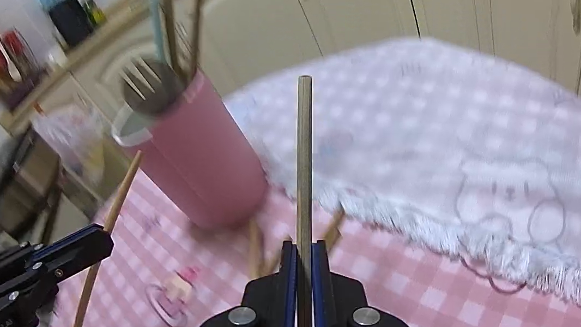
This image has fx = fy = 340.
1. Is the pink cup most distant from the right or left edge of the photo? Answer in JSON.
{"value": "right"}
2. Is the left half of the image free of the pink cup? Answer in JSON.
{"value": "no"}
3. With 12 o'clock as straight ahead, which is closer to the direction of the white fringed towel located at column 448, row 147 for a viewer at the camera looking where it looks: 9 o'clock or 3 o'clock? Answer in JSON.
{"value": "3 o'clock"}
